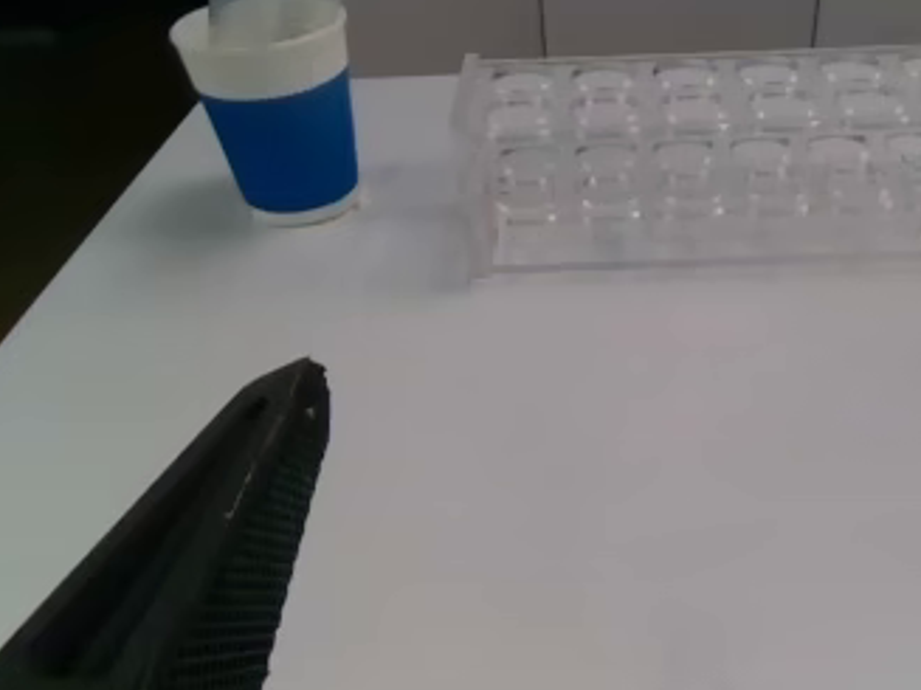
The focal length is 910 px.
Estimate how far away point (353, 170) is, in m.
0.46
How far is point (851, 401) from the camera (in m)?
0.34
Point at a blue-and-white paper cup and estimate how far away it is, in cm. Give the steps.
Location: (271, 88)
Edge pixels: (211, 120), (351, 108)
Apparent span = √((351 − 211)² + (120 − 108)²) = 141 px
Real span ≈ 6.4 cm
Depth = focal length × real span ÷ apparent span = 910 × 6.4 ÷ 141 = 41.3 cm
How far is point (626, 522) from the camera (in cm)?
30.0
